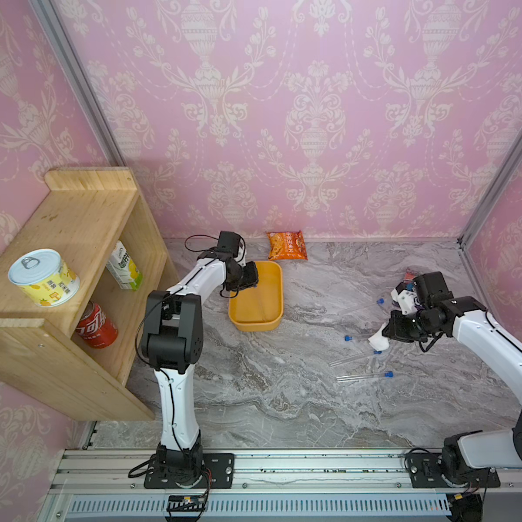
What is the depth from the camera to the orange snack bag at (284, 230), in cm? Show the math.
Physical span ≈ 13.2 cm
Opposite edges: (266, 231), (301, 229)
Apparent span = √((301 - 266)² + (231 - 229)²) = 35 px
Focal length ≈ 320 px
Distance = focal length × physical span / apparent span = 320 × 13.2 / 35 = 120.7 cm
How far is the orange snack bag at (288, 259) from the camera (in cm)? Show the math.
Physical span ≈ 14.0 cm
Opposite edges: (268, 259), (307, 259)
Apparent span = 307 - 268 = 39 px
Distance = focal length × physical span / apparent span = 320 × 14.0 / 39 = 114.9 cm
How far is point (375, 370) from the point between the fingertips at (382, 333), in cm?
12.2
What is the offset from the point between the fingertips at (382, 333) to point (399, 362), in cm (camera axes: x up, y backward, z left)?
-9.5, -6.4, -6.8
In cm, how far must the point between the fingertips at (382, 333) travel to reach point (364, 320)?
15.4
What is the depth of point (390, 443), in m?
0.794
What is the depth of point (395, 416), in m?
0.832
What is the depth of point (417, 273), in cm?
109.7
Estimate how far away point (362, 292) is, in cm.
108.2
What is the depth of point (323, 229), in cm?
123.0
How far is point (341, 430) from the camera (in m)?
0.813
